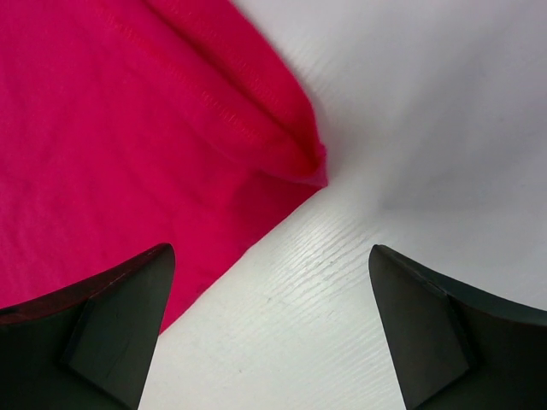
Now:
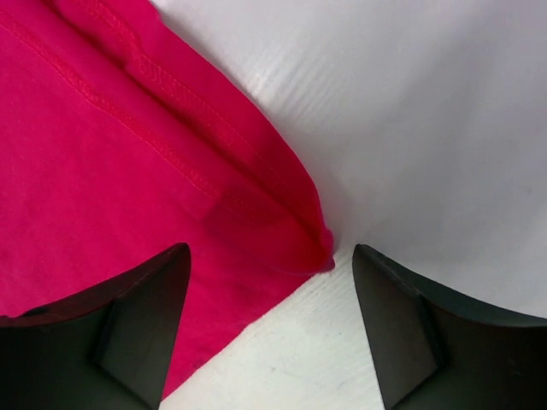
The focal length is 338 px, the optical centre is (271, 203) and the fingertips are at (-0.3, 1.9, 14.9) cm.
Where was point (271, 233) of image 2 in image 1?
[274, 155]
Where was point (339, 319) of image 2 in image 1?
[334, 246]
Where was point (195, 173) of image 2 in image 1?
[205, 96]
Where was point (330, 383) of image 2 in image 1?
[323, 314]
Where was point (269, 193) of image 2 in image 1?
[272, 118]
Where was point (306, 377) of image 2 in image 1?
[300, 307]
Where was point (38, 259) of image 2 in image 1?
[57, 188]
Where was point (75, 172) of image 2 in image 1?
[96, 99]
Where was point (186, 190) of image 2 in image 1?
[197, 112]
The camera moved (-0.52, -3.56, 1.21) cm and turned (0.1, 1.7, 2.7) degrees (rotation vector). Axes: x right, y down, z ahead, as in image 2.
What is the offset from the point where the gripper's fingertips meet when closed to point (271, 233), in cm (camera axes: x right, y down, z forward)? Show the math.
Same point in image 1: (274, 155)
Lens distortion: small
Corrected for the turn = (274, 155) rotated by (-0.1, -1.7, -2.7) degrees = (262, 156)
Disparity in y = 156 - 233 = -77 px
Pixels from centre = 156 - 203 = -47 px
Depth = (focal length * move down - pixels from centre * move ahead) / disparity = (338 * (-3.56) - (-47) * 1.21) / (-77) = (-1203.28 - (-56.87)) / (-77) = -1146.41 / (-77) = 14.9 cm
Right of the camera = (x - centre x) * depth / focal length = (271 - 271) * 14.9 / 338 = 0.0 cm
Down from the camera = (y - centre y) * depth / focal length = (233 - 203) * 14.9 / 338 = 1.3 cm
Offset = (right, down, depth) - fingertips = (0.0, 1.3, 14.9) - (-0.3, 1.9, 14.9) = (0.3, -0.6, 0.0) cm
Is that point where the fingertips would close? yes
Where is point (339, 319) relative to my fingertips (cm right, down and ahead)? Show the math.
Same point in image 1: (334, 246)
Lens distortion: small
Corrected for the turn = (334, 246) rotated by (-0.1, -1.7, -2.7) degrees = (326, 244)
Disparity in y = 244 - 319 = -75 px
Pixels from centre = 244 - 203 = 41 px
Depth = (focal length * move down - pixels from centre * move ahead) / disparity = (338 * (-3.56) - 41 * 1.21) / (-75) = (-1203.28 - 49.61) / (-75) = -1252.89 / (-75) = 16.7 cm
Right of the camera = (x - centre x) * depth / focal length = (339 - 271) * 16.7 / 338 = 3.4 cm
Down from the camera = (y - centre y) * depth / focal length = (319 - 203) * 16.7 / 338 = 5.7 cm
Offset = (right, down, depth) - fingertips = (3.4, 5.7, 16.7) - (-0.3, 1.9, 14.9) = (3.7, 3.8, 1.8) cm
Is that point where the fingertips would close? no
